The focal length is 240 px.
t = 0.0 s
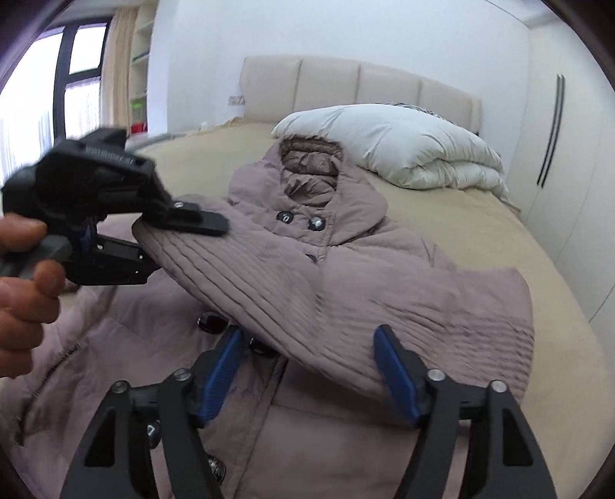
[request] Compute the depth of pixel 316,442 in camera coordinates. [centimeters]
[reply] 13.5 cm
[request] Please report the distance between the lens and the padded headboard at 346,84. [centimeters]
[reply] 132.2 cm
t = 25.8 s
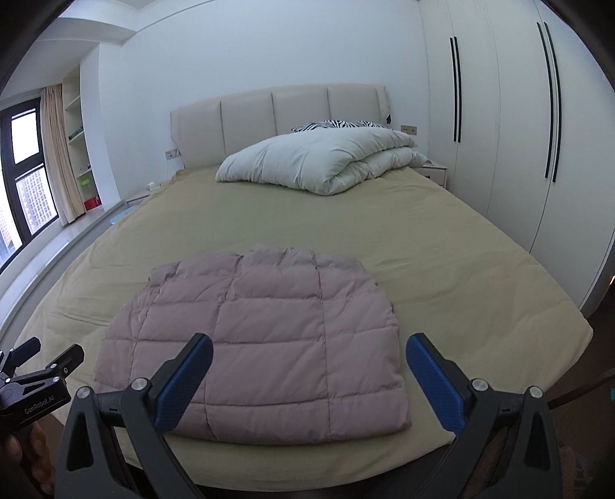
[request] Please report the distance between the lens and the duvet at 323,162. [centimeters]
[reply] 86.6 cm
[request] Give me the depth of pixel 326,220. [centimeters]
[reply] 73.2 cm
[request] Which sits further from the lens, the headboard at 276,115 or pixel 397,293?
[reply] the headboard at 276,115
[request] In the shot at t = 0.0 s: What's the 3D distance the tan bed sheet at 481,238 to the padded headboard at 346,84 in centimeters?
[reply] 150.5 cm
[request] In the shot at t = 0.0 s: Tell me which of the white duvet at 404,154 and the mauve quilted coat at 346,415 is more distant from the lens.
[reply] the white duvet
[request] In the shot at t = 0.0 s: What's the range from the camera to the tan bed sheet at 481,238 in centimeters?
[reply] 48.3 cm
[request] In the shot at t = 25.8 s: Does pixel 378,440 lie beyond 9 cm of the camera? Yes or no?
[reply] yes
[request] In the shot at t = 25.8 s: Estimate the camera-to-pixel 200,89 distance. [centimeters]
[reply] 153.5 cm
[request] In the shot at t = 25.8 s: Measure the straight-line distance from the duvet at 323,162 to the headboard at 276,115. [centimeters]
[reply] 117.7 cm
